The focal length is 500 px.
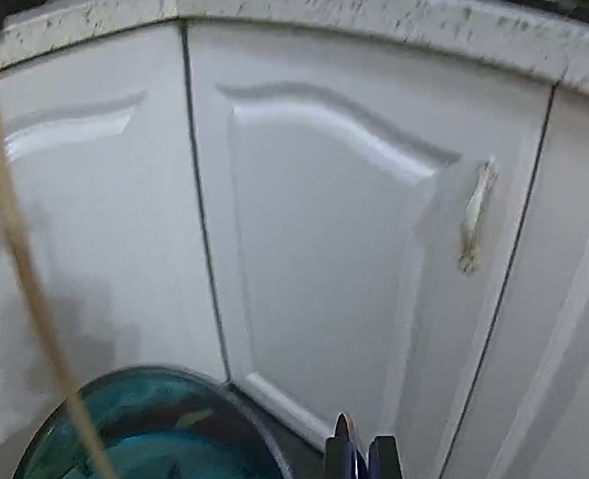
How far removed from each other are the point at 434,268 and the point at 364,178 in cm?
11.2

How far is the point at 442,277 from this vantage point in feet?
1.54

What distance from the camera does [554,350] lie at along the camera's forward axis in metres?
0.40

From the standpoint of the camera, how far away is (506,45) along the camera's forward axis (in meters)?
0.31

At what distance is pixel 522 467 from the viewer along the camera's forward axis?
0.48 meters

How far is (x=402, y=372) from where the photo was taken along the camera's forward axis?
57.2 cm

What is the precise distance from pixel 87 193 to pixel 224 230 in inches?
8.38

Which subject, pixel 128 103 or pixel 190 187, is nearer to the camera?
pixel 128 103

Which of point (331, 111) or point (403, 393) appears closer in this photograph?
point (331, 111)

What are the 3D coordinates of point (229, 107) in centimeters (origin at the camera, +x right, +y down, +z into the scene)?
(-8.2, -16.3, 60.2)

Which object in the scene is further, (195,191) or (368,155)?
(195,191)

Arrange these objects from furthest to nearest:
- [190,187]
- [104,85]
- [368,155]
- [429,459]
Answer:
[190,187], [429,459], [104,85], [368,155]

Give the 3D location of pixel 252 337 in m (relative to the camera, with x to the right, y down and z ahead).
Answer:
(-0.070, 0.160, 0.816)

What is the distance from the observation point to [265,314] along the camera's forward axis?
29.40 inches

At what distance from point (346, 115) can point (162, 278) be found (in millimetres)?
400

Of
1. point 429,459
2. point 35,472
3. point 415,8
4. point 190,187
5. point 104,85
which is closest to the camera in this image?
point 35,472

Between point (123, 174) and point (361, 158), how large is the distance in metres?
0.32

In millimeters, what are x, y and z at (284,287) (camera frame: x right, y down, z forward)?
(-14, 66, 683)

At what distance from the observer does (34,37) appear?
0.44m

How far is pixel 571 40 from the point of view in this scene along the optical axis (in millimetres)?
275

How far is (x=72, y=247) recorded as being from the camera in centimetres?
60.2

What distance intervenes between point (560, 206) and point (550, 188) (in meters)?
0.02

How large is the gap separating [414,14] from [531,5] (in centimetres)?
10.7
